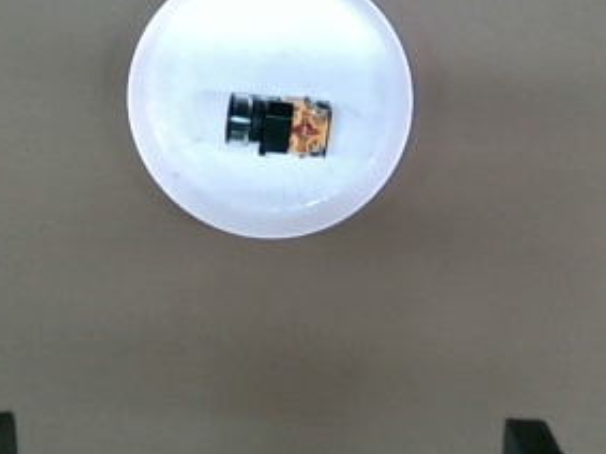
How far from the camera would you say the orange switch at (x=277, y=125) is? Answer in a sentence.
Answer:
The image puts the orange switch at (x=277, y=125) at a depth of 20.8 inches.
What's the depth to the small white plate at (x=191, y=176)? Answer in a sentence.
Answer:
The depth of the small white plate at (x=191, y=176) is 22.2 inches.
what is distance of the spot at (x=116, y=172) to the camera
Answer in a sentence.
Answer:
The spot at (x=116, y=172) lies at roughly 22.5 inches from the camera.
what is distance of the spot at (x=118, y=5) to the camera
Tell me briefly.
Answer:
The depth of the spot at (x=118, y=5) is 21.0 inches.
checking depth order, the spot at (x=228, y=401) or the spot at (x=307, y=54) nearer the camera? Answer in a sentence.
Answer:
For the spot at (x=228, y=401) versus the spot at (x=307, y=54), closer to the camera is the spot at (x=307, y=54).
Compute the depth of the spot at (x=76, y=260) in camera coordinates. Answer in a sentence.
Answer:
The camera's distance to the spot at (x=76, y=260) comes out to 23.3 inches.
